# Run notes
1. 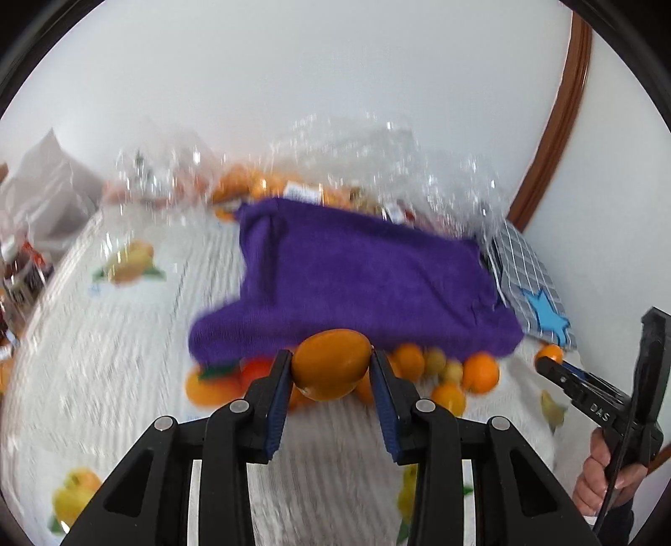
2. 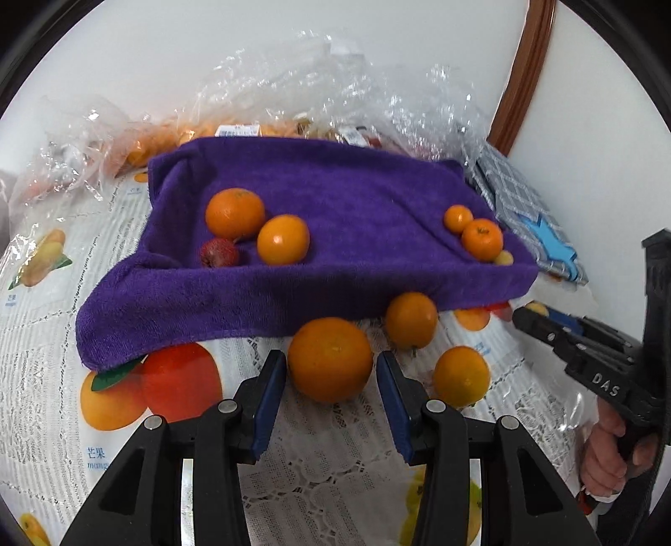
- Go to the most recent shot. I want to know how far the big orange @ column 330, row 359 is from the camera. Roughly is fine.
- I'd say 11 centimeters.
